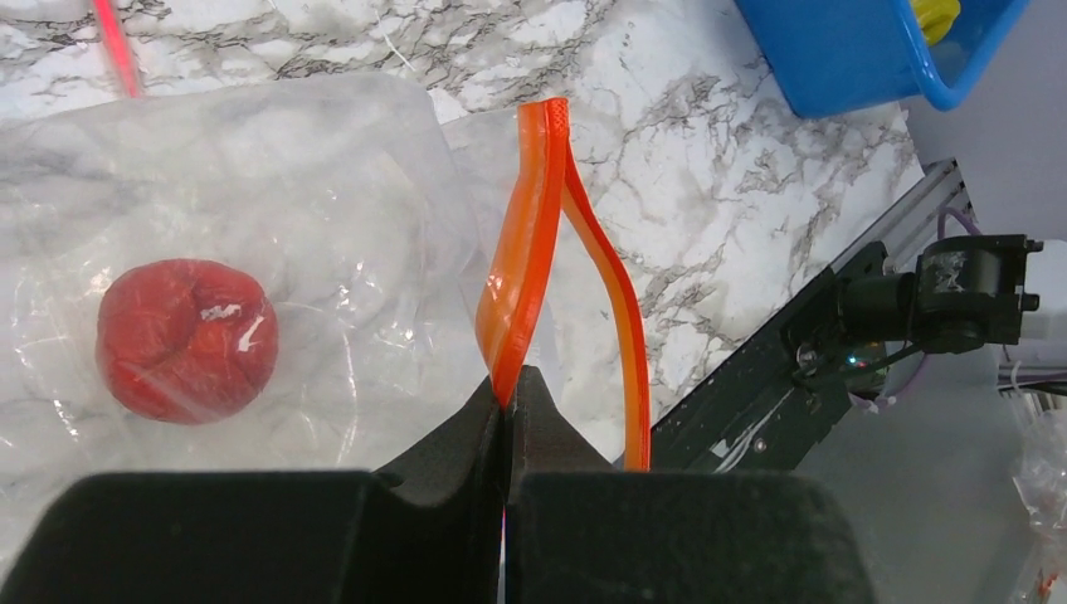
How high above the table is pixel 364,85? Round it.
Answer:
around 0 cm
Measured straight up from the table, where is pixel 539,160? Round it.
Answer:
around 19 cm
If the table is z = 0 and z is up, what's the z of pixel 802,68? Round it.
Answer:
around 3 cm
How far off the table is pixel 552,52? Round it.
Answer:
around 0 cm
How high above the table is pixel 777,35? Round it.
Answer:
around 2 cm
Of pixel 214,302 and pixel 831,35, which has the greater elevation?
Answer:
pixel 831,35
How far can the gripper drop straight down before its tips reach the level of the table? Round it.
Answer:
around 17 cm
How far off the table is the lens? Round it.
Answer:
around 31 cm
